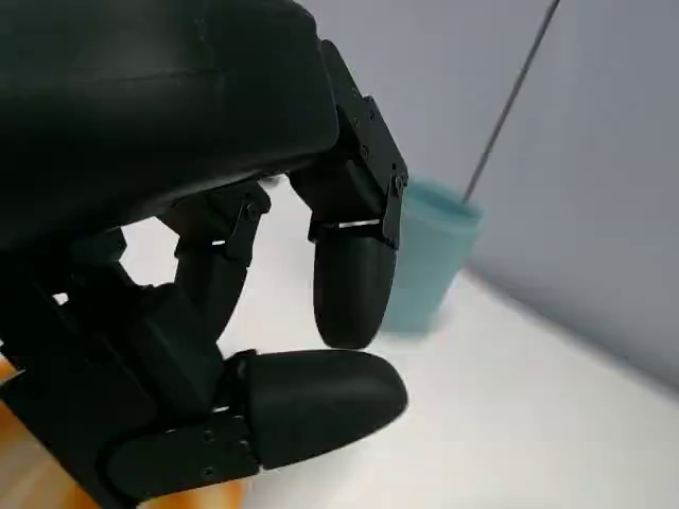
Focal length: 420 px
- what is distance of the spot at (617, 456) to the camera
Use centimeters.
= 26.3
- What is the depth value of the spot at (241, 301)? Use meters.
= 0.287
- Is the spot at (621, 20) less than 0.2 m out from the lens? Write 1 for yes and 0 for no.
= 0
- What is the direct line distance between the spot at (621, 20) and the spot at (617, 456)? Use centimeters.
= 31.4
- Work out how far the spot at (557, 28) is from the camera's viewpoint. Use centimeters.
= 33.6
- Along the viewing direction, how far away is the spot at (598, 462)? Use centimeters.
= 25.4
